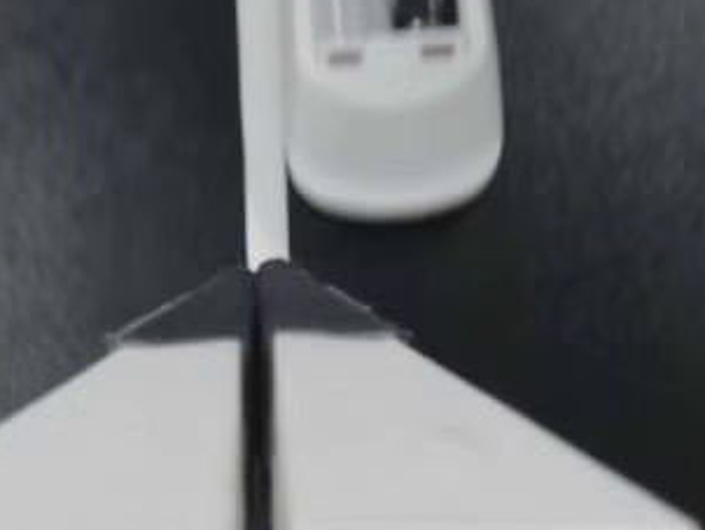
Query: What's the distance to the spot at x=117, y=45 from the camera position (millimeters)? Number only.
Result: 339
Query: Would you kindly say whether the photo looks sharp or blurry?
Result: Rather blurry
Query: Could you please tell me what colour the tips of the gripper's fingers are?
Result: Black or dark grey
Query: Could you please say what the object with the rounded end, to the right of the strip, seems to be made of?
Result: It seems to be made of smooth plastic.
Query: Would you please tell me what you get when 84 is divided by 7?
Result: Dividing 84 by 7 gives 12.
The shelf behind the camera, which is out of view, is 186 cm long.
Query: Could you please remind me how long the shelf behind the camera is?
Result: 186 cm
